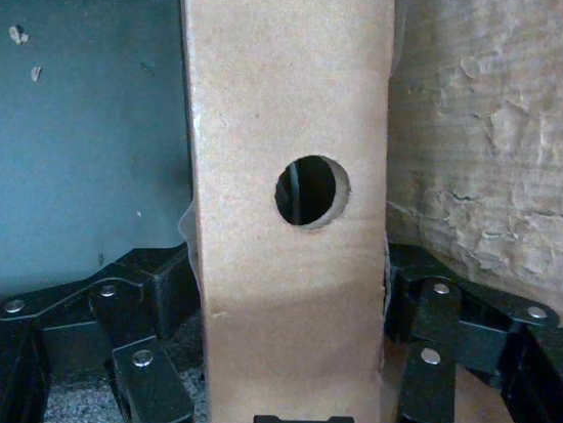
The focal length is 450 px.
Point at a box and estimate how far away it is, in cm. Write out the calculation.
Position in the image: (285, 116)
Edges: (196, 194), (385, 194)
Size in pixels = 385 − 196 = 189 px
Actual size ≈ 5.1 cm
Distance from the camera = focal length × actual size / size in pixels = 450 × 5.1 / 189 = 12.1 cm
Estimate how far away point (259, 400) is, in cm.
12.4
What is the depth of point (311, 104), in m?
0.115
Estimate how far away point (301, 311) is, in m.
0.123
